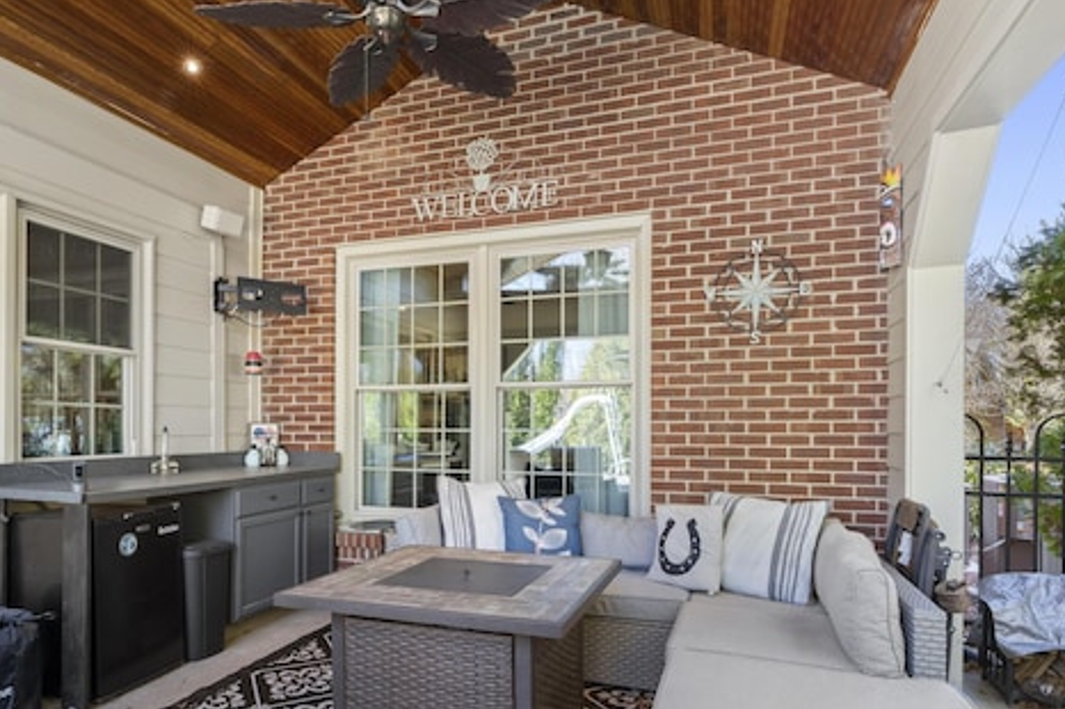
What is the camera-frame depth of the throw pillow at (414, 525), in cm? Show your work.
Opposite edges: (389, 537), (441, 537)
Actual size across the view ≈ 29.3 cm
Apparent size = 441 - 389 = 52 px
Focal length ≈ 640 px
Distance from the camera = focal length * actual size / apparent size = 640 * 29.3 / 52 = 360.6 cm
